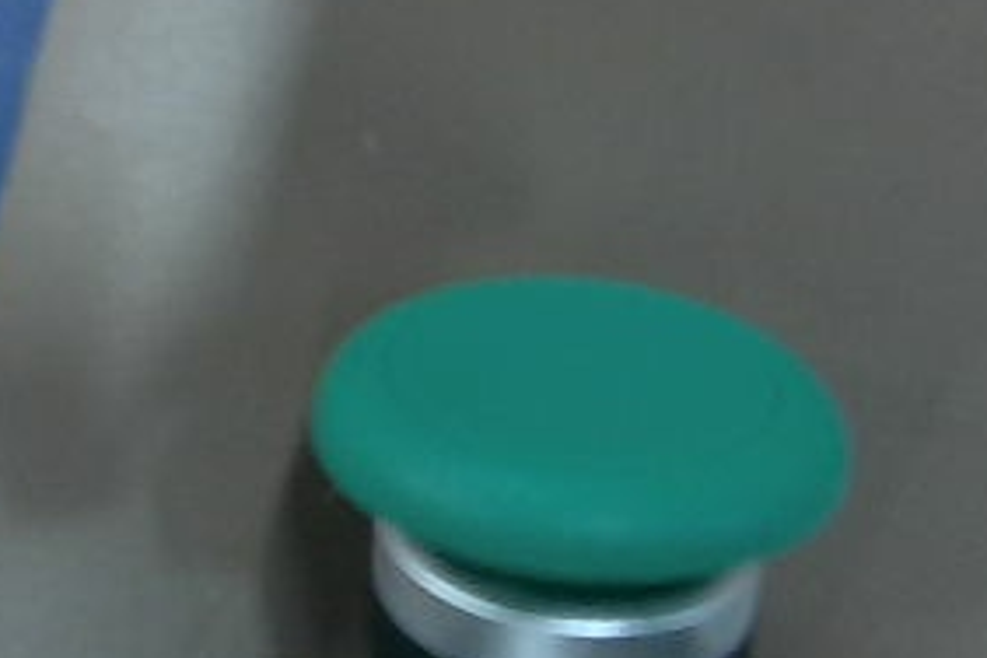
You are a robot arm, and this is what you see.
To pick up the green cap, how wide is it across? Roughly is fine.
About 41 mm.
